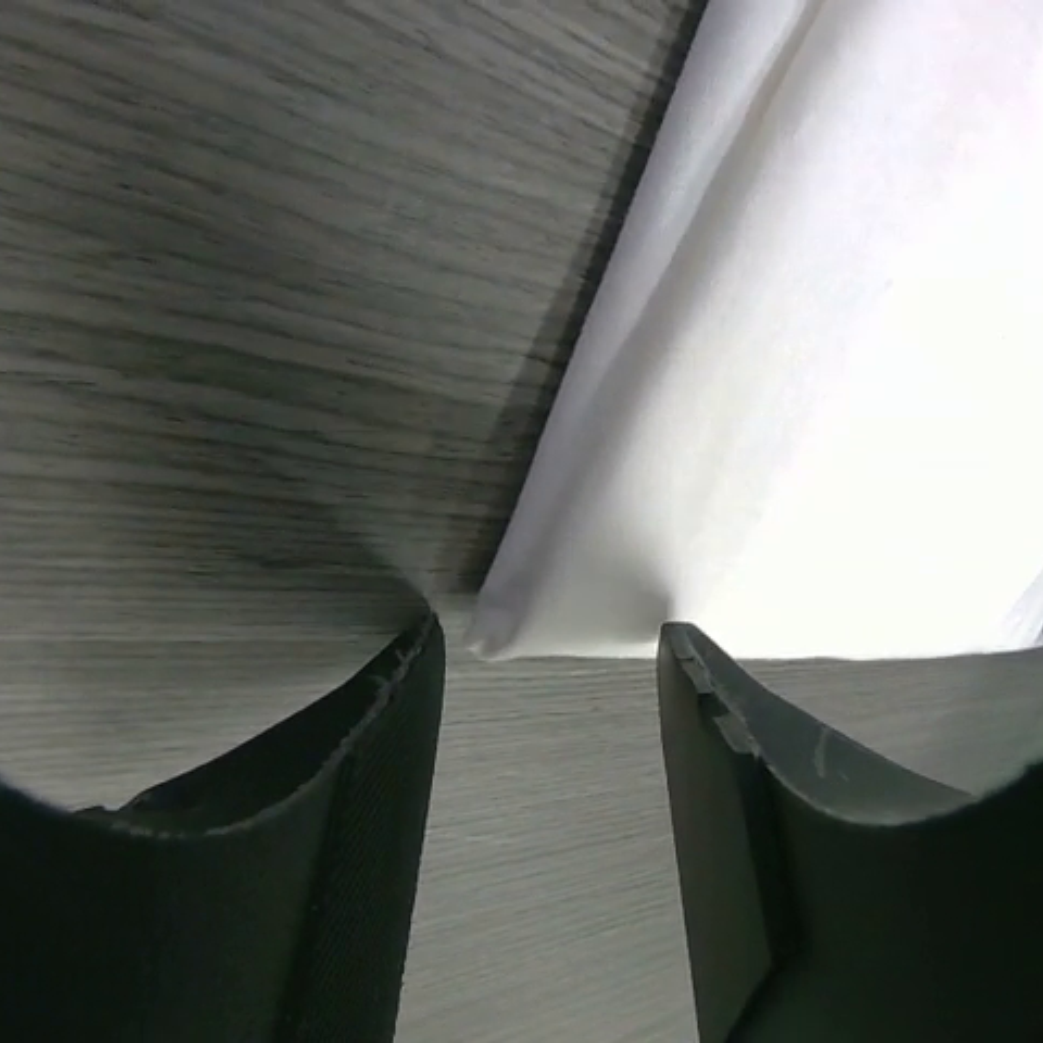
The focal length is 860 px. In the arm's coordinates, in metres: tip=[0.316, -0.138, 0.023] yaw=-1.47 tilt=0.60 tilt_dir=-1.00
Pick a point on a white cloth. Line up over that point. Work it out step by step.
White cloth: at (922, 348)
Going straight down, the gripper lands at: (528, 601)
Offset right in the picture: about 0.091 m
Offset up in the picture: about 0.031 m
Picture right, in the arm's axes = (cos(yaw), sin(yaw)) = (cos(-1.47), sin(-1.47)) = (0.101, -0.995)
Picture up, in the arm's axes = (-sin(yaw), cos(yaw)) = (0.995, 0.101)
Move = offset right * picture right + offset up * picture up = 0.091 * (0.101, -0.995) + 0.031 * (0.995, 0.101) = (0.040, -0.087) m
New position = tip + move = (0.316, -0.138) + (0.040, -0.087) = (0.356, -0.225) m
Distance to move = sqrt(0.040^2 + (-0.087)^2) = 0.096 m
Lined up before the move (within 0.02 m)? 0.096 >= 0.02, so no
